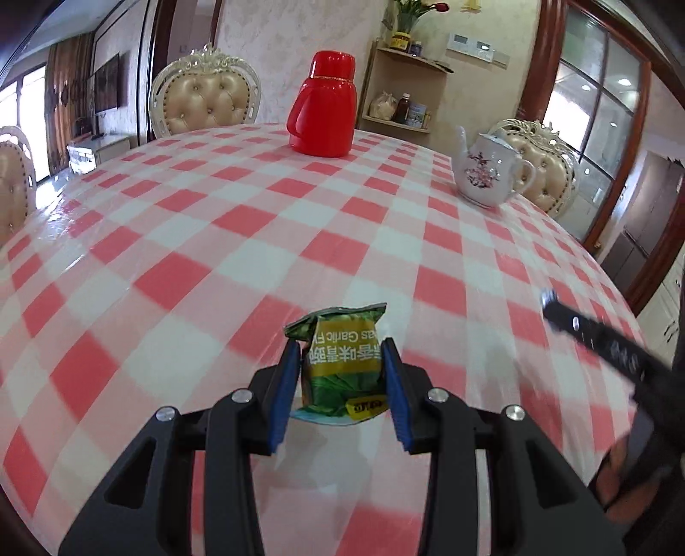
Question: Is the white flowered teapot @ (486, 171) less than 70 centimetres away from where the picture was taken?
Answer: yes

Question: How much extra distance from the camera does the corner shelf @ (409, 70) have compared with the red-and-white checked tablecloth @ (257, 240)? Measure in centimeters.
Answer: 71.4 centimetres

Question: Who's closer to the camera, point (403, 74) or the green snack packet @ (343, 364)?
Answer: the green snack packet @ (343, 364)

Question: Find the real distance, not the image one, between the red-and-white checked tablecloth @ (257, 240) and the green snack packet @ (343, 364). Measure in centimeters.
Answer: 18.5 centimetres

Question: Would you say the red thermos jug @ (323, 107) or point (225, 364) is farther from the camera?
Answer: the red thermos jug @ (323, 107)

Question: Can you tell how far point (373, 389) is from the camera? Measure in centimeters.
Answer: 10.6 centimetres

